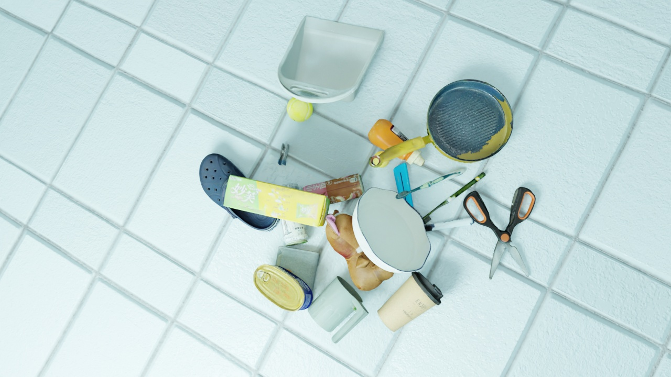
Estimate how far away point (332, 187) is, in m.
1.127
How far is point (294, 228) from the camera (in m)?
1.135
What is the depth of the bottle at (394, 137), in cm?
114.8
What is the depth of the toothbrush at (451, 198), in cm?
113.2
